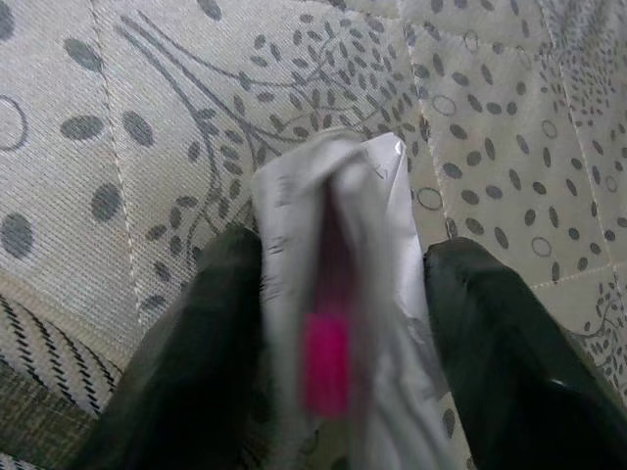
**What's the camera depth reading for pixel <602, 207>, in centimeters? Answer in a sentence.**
As far as I can tell, pixel <602, 207> is 16.8 cm from the camera.

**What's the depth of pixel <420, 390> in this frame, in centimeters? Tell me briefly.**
In camera coordinates, pixel <420, 390> has a depth of 8.2 cm.

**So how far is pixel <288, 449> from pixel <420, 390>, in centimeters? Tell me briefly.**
Pixel <288, 449> and pixel <420, 390> sit about 3.0 cm from each other.

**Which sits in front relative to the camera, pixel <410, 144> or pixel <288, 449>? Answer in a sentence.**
Comparing pixel <410, 144> and pixel <288, 449>, the smaller distance from the camera belongs to pixel <288, 449>.

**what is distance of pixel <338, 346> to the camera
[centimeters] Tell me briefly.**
The range from the camera to pixel <338, 346> is 8.4 cm.

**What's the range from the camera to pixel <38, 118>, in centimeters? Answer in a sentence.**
Seen from the camera, pixel <38, 118> lies at a depth of 8.0 cm.

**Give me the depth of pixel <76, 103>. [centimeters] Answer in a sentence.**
The distance from the camera to pixel <76, 103> comes out to 8.3 cm.

